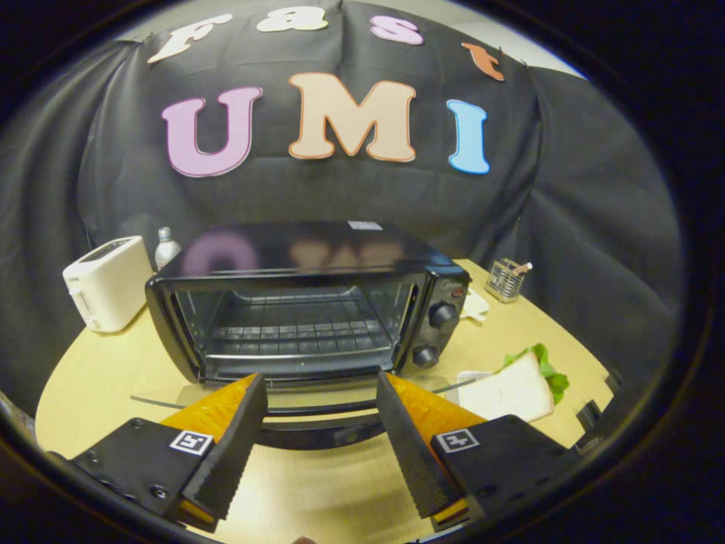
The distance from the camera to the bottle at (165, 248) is 361 mm.
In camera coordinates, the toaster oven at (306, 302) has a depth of 398 mm.
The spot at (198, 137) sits 461 mm from the camera.
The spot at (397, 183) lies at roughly 668 mm from the camera.
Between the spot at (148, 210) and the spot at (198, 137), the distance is 292 mm.
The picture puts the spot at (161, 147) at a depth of 436 mm.
